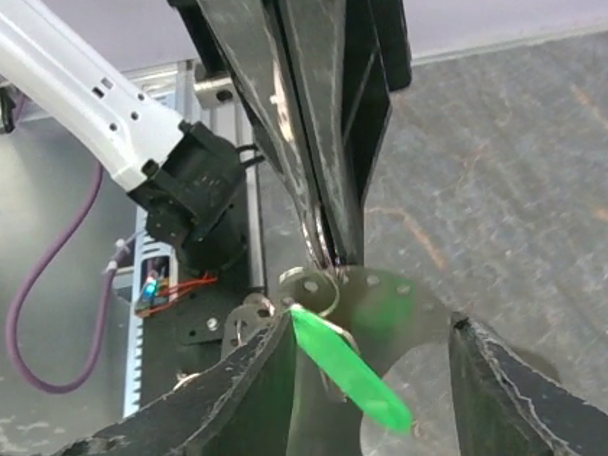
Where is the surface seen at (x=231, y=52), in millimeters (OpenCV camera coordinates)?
(-19, -48, 177)

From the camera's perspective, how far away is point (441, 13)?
0.802 metres

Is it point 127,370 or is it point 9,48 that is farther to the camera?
point 127,370

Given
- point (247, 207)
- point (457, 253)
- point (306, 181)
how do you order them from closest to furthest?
point (306, 181), point (457, 253), point (247, 207)

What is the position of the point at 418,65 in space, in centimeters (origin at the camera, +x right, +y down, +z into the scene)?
(13.9, -19.4, 74.7)

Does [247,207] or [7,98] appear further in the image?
[7,98]

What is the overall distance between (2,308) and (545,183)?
549mm

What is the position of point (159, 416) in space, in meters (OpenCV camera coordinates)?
(-0.020, 0.026, 0.088)

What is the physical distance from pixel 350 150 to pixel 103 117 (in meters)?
0.334

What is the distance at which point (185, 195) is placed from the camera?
1.652ft

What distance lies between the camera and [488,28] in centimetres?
82.3

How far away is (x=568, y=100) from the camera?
67.2 cm

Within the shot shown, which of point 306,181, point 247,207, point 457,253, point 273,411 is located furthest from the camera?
point 247,207

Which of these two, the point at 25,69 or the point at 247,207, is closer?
the point at 25,69

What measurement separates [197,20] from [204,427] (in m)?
0.170

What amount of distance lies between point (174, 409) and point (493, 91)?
2.226ft

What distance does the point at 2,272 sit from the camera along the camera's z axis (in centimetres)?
66.7

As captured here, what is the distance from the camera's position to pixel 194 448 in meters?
0.074

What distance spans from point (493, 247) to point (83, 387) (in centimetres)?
39.2

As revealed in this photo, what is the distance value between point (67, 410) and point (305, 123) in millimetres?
470

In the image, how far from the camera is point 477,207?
1.995ft

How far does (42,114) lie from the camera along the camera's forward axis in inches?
31.76

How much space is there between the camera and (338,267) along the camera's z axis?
0.179 meters
